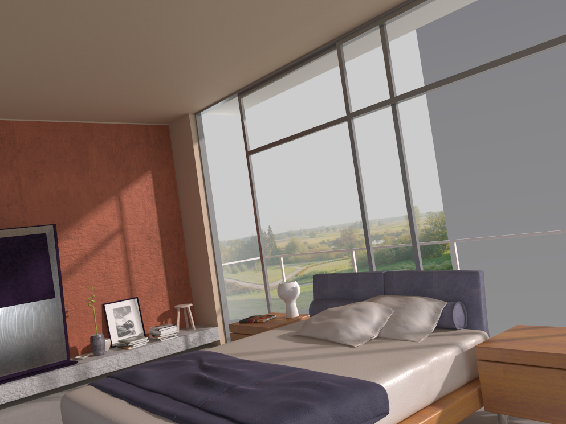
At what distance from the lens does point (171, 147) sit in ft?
23.8

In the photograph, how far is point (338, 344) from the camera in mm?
3521

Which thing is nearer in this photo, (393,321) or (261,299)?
(393,321)

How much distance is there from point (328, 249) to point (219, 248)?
17.1 meters

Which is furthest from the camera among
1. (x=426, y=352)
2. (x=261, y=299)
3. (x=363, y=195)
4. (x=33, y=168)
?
(x=261, y=299)

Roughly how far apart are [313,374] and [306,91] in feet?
72.8

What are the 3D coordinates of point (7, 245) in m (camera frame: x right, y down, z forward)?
(-2.93, 0.36, 5.40)

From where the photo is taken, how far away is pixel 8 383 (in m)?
5.10

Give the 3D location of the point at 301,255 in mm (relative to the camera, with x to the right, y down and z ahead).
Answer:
(882, 2054, 23645)

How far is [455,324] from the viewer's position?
135 inches

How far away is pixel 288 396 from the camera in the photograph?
2467 millimetres

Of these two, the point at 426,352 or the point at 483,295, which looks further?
the point at 483,295

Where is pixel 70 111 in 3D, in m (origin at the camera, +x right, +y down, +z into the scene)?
(-2.51, -1.19, 5.99)

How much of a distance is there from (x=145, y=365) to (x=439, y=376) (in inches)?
78.9

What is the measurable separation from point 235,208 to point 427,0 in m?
20.0

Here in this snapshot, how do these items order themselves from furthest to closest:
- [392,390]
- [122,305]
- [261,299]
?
1. [261,299]
2. [122,305]
3. [392,390]

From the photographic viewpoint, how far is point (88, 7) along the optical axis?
3564mm

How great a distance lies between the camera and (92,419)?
2.77 m

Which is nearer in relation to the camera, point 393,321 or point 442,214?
point 393,321

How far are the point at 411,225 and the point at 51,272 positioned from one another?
3.93m

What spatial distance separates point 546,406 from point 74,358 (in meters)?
5.05

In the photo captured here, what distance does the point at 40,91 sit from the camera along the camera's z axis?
16.9 feet

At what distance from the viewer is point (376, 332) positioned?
351 centimetres
